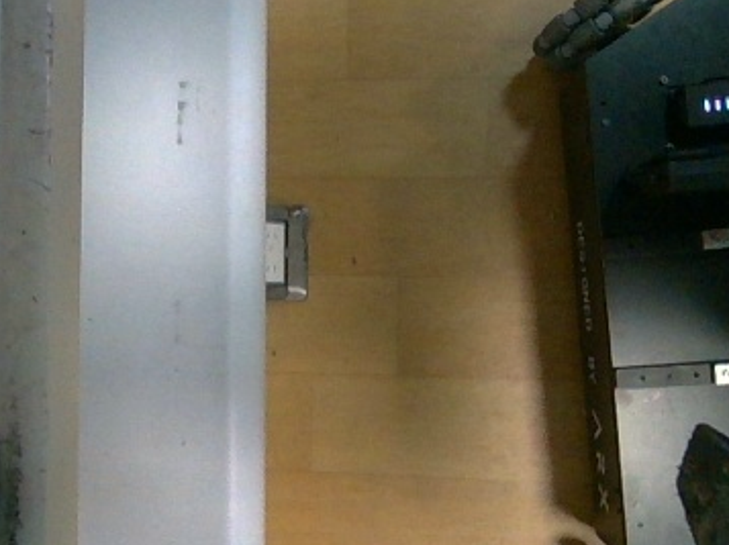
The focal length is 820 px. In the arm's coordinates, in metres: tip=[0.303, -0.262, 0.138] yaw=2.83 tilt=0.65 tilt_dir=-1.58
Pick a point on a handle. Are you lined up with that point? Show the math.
Handle: at (41, 309)
Going straight down, the gripper lands at: (419, 389)
Offset right in the image ≈ -0.031 m
Offset up in the image ≈ 0.018 m
Image right, in the arm's axes = (cos(yaw), sin(yaw)) = (cos(2.83), sin(2.83)) = (-0.952, 0.307)
Image up, in the arm's axes = (-sin(yaw), cos(yaw)) = (-0.307, -0.952)
Move = offset right × image right + offset up × image up = -0.031 × (-0.952, 0.307) + 0.018 × (-0.307, -0.952) = (0.024, -0.027) m
New position = tip + move = (0.303, -0.262) + (0.024, -0.027) = (0.327, -0.289) m
Length of the move = √(0.024² + (-0.027)²) = 0.036 m
Lined up (within 0.02 m)? 0.036 ≥ 0.02, so no
